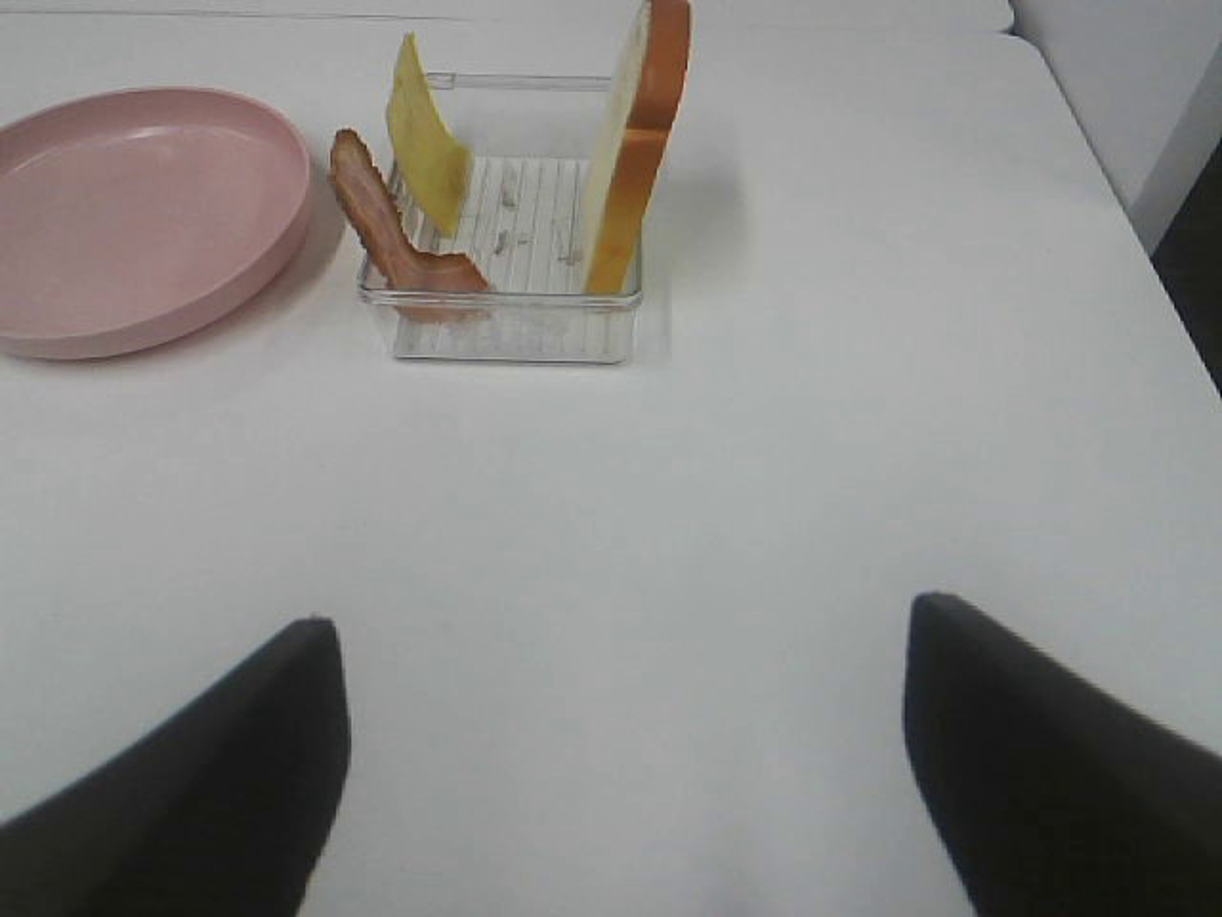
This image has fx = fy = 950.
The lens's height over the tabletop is 0.347 m.
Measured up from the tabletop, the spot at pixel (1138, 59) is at 0.058 m.
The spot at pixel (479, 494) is 0.000 m above the tabletop.
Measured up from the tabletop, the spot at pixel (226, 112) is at 0.024 m.
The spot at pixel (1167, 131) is 0.048 m above the tabletop.
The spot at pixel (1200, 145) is 0.045 m above the tabletop.
